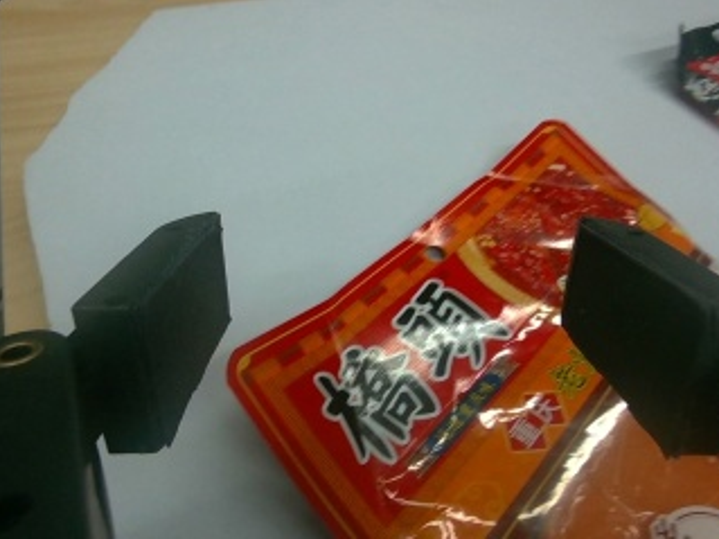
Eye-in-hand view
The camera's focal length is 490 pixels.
Operator: I need to know which is nearer the camera, the point at (x=611, y=472) or the point at (x=521, y=62).
Robot: The point at (x=611, y=472)
Operator: Find which of the point at (x=41, y=237) and the point at (x=539, y=463) lies farther from the camera.
Robot: The point at (x=41, y=237)
